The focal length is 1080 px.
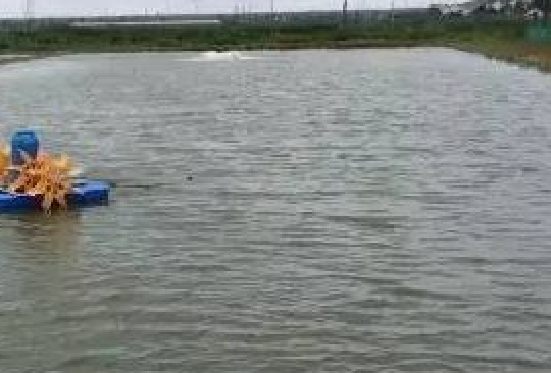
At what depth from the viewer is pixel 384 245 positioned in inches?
476

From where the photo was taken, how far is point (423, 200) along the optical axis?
1507 cm

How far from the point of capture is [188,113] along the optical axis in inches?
1250

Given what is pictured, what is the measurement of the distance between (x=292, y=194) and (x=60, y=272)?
540 centimetres

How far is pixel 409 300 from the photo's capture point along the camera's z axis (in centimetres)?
961

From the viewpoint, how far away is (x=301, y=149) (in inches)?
855

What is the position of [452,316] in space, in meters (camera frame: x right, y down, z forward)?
(1.44, 1.08, 9.07)

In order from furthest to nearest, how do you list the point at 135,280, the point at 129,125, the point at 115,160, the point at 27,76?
the point at 27,76 > the point at 129,125 > the point at 115,160 > the point at 135,280

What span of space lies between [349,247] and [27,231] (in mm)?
4391

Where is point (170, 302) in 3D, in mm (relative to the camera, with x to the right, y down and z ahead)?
(-958, 1060, 9844)

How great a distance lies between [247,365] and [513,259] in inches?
166

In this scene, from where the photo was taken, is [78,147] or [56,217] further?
[78,147]

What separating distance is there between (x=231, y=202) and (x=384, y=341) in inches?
288

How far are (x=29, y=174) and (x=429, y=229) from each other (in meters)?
5.93

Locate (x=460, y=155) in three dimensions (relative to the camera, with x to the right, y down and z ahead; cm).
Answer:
(328, -53, 2002)

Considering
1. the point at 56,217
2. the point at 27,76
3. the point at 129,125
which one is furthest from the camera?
the point at 27,76

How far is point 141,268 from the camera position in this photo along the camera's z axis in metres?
11.3

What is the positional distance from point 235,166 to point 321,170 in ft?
6.08

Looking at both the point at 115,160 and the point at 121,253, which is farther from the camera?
the point at 115,160

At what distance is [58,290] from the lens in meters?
10.5

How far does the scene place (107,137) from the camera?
83.6 feet

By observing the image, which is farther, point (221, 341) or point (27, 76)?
point (27, 76)

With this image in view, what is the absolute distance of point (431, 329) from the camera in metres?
8.69
